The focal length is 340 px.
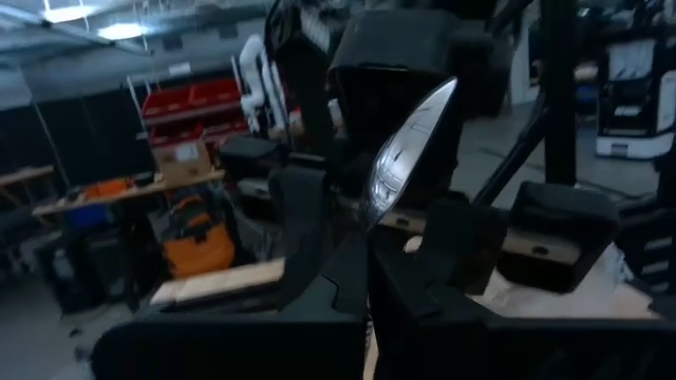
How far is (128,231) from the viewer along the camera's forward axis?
2561 millimetres

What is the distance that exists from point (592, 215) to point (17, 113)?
5.472 meters

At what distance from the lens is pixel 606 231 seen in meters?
0.132

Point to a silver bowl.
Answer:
(407, 148)

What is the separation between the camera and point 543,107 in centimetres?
52.3

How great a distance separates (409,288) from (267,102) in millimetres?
2570

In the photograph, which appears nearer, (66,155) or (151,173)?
(151,173)

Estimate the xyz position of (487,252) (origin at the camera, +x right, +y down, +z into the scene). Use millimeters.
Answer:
(60, 25, 140)

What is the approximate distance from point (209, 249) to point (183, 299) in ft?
6.383

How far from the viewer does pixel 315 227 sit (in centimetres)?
15.3

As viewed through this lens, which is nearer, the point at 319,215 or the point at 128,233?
the point at 319,215

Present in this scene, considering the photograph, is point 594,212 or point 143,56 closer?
point 594,212

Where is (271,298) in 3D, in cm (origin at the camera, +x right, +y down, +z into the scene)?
(-11.5, 17.7, 57.3)

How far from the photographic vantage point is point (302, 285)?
0.448 ft

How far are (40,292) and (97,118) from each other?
2.044 metres

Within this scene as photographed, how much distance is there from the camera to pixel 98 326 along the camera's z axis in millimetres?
2290

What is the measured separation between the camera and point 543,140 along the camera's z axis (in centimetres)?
60.3

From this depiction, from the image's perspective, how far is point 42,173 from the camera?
345.4cm
